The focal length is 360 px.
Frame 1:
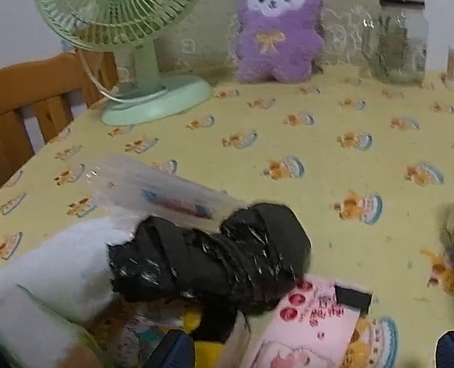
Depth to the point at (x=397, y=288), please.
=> Maybe 173 millimetres.
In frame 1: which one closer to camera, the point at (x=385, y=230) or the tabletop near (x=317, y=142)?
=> Pretty sure it's the point at (x=385, y=230).
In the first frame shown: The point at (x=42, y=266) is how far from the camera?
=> 143 millimetres or so.
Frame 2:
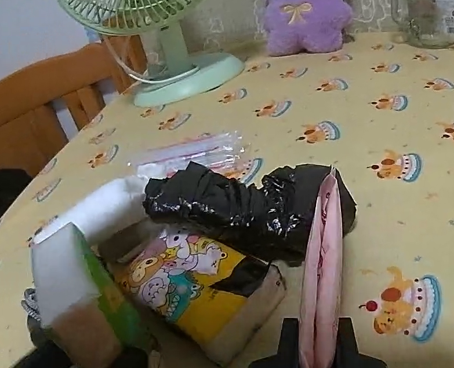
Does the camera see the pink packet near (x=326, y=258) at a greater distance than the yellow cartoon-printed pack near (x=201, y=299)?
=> nope
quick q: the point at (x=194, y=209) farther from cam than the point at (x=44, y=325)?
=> yep
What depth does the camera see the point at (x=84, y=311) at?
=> It's 105 millimetres away.
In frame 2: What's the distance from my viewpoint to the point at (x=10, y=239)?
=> Around 313 millimetres.
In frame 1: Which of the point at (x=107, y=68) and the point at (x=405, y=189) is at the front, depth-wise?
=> I'd say the point at (x=405, y=189).
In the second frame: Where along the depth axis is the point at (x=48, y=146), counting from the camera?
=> It's about 885 millimetres away.
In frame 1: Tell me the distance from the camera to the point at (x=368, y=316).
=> Looks like 162 millimetres.
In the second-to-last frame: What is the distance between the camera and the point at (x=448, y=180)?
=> It's about 254 millimetres away.
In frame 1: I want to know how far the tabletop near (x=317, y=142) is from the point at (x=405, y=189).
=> Estimated: 109 millimetres.
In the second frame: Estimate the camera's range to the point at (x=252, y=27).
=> Around 631 millimetres.
